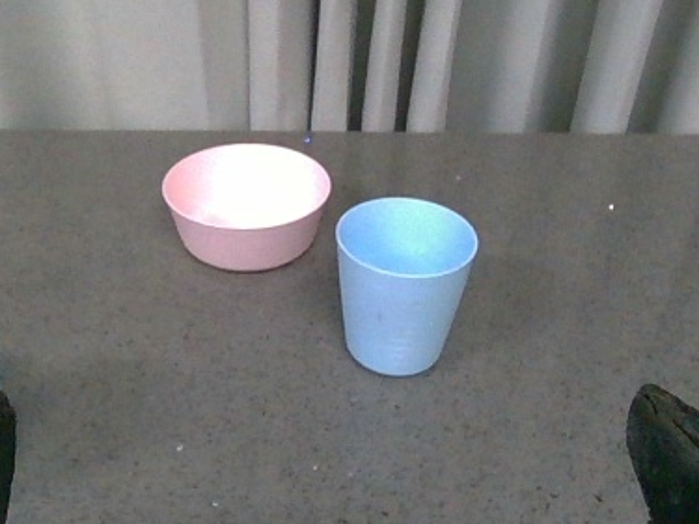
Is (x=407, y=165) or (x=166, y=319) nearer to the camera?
(x=166, y=319)

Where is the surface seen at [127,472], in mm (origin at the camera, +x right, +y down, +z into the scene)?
(-113, 108, 370)

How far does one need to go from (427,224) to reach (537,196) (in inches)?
8.79

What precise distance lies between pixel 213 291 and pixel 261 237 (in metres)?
0.050

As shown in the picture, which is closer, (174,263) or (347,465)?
(347,465)

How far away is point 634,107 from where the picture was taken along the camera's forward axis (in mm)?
739

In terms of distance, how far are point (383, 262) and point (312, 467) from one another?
5.35 inches

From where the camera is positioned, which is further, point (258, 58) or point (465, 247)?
point (258, 58)

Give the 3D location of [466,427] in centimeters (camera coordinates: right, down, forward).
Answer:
(6.2, 9.0, 41.4)

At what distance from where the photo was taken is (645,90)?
28.77 inches

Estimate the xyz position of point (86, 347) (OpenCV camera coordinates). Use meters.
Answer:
(-0.163, 0.053, 0.446)

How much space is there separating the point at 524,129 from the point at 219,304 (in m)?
0.394

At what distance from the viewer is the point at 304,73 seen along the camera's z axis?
68.2cm

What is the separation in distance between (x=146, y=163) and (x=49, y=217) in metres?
0.117

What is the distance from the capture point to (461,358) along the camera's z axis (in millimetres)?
461

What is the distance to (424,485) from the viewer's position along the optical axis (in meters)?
0.379

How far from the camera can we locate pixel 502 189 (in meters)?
0.649

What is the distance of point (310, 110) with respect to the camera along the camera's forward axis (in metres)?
0.711

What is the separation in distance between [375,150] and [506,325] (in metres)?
0.268

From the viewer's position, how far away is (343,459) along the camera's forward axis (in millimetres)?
389

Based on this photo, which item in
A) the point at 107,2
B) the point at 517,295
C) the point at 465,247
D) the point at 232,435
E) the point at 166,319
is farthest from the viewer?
the point at 107,2

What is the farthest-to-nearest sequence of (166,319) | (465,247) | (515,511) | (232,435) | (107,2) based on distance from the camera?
1. (107,2)
2. (166,319)
3. (465,247)
4. (232,435)
5. (515,511)

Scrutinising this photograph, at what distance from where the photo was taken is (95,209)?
0.589 meters
